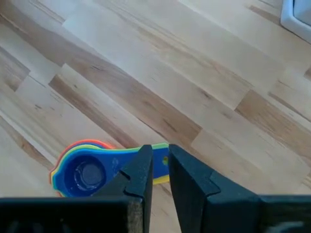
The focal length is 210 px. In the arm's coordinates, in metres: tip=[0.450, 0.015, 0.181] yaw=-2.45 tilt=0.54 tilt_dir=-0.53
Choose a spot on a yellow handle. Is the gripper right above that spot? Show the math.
Yellow handle: pixel (160, 178)
Spot straight below the gripper: (177, 150)
Gap right in the image ≈ -0.016 m
Gap up in the image ≈ -0.031 m
Image right, in the arm's axes = (cos(yaw), sin(yaw)) = (cos(-2.45), sin(-2.45)) = (-0.770, -0.638)
Image up, in the arm's axes = (-sin(yaw), cos(yaw)) = (0.638, -0.770)
Move = gap right * image right + gap up * image up = -0.016 * (-0.770, -0.638) + (-0.031) * (0.638, -0.770) = (-0.007, 0.034) m
Goal = tip + move = (0.450, 0.015) + (-0.007, 0.034) = (0.443, 0.049) m
Length of the move = sqrt((-0.007)^2 + 0.034^2) = 0.035 m
Lined up (within 0.02 m)? 0.035 >= 0.02, so no
